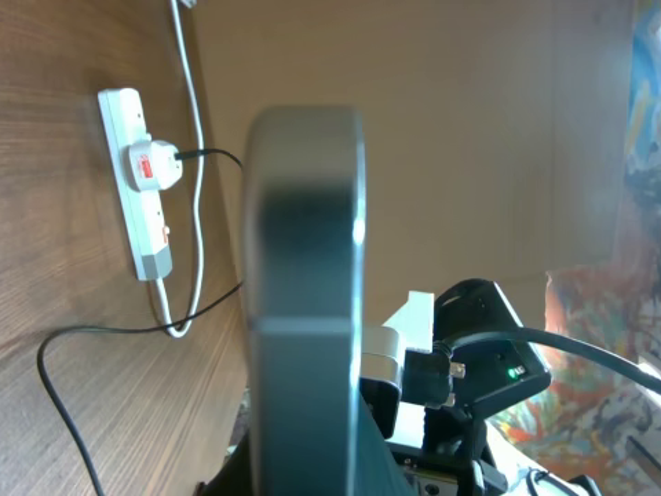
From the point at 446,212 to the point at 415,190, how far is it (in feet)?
0.255

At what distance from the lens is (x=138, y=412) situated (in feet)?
1.484

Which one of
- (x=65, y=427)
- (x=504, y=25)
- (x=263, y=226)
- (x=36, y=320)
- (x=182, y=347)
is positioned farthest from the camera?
(x=504, y=25)

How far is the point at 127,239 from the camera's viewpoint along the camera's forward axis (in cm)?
46.6

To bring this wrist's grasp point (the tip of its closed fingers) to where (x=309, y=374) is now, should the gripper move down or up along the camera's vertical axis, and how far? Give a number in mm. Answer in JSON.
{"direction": "up", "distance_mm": 19}

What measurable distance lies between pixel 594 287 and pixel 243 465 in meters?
2.920

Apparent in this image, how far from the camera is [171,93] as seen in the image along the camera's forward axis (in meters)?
0.639

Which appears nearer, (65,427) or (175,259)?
(65,427)

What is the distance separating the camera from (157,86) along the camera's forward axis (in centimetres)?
58.7

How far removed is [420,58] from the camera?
79.3 cm

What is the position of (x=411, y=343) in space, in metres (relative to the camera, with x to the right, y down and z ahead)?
(0.028, 0.033, 0.155)

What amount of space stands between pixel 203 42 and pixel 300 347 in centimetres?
84.4

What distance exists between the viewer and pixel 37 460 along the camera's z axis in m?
0.304

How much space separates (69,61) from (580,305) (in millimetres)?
2807

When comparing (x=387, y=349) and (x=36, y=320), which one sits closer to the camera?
(x=387, y=349)

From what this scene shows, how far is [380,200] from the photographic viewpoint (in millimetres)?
865

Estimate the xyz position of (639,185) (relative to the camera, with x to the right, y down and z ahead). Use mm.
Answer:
(1644, -333, 2398)

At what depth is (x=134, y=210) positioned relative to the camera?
463mm

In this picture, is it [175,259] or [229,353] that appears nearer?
[175,259]

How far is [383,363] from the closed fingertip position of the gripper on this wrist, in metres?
0.055

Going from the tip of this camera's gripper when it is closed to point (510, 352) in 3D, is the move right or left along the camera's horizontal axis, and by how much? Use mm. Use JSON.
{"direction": "right", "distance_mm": 96}

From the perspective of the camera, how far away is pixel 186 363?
0.599m

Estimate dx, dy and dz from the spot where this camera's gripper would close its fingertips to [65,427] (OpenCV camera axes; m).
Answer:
(-0.202, 0.105, 0.242)

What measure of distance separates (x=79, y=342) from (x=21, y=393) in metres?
0.074

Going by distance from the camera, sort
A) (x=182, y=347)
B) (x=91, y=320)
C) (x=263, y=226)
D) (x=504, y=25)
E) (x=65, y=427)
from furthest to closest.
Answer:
(x=504, y=25)
(x=182, y=347)
(x=91, y=320)
(x=65, y=427)
(x=263, y=226)

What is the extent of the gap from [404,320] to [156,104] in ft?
1.759

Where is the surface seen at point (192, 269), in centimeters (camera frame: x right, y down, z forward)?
(-20.5, 3.2, 65.6)
